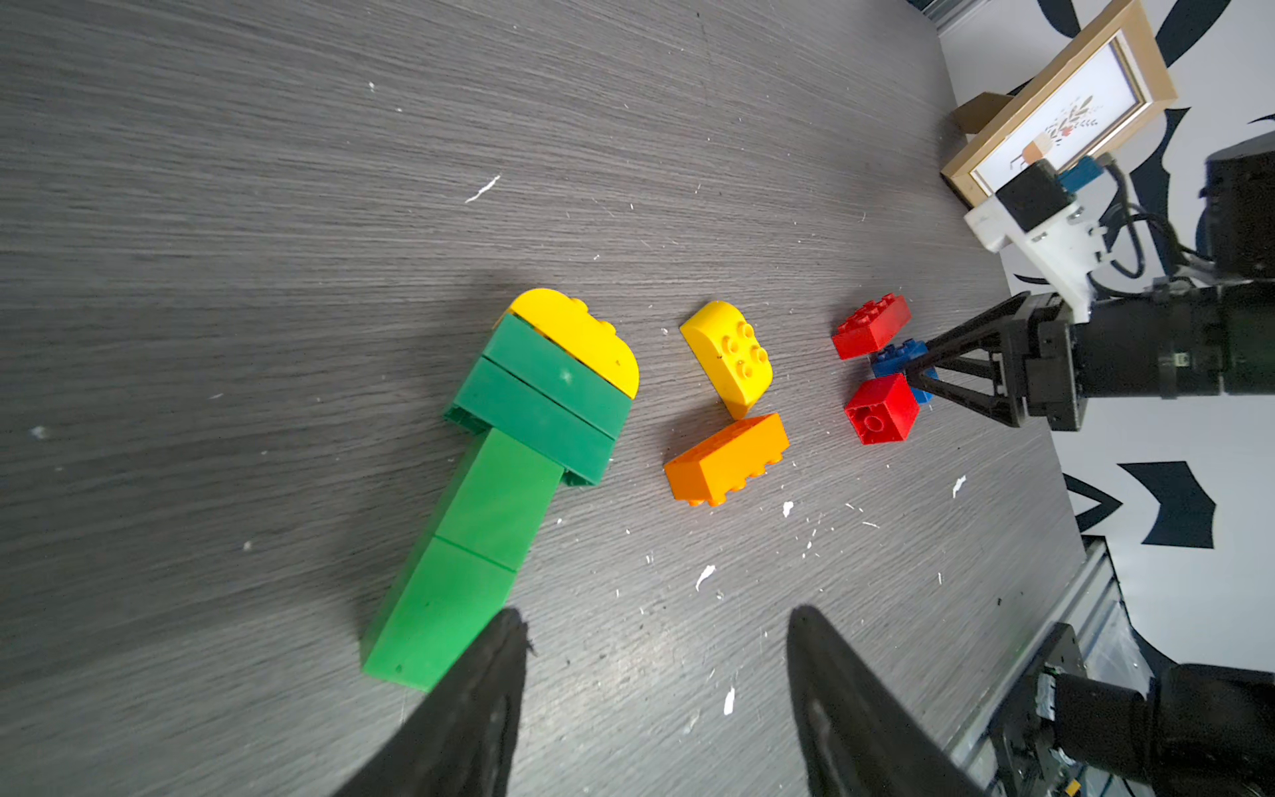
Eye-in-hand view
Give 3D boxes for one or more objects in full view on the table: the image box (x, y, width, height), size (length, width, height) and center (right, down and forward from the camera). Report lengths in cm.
1. orange toy block: [665, 414, 125, 93]; [6.1, 2.5, 3.2]; [4.6, 2.9, 23.8] cm

